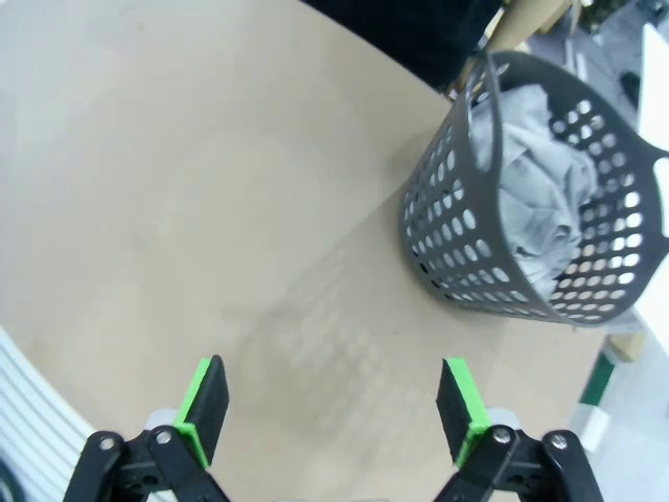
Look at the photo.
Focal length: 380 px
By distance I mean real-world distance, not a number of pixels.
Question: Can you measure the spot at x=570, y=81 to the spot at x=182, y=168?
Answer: approx 41.6 centimeters

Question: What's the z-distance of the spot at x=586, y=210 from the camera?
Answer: Approximately 36.3 centimeters.

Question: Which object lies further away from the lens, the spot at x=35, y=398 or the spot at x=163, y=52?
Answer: The spot at x=163, y=52 is deeper.

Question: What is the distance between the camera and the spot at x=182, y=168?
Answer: Approximately 39.0 centimeters.

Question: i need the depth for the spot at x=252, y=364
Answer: I'd say 37.0 centimeters.

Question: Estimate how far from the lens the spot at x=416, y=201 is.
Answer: It's 34.7 centimeters away.

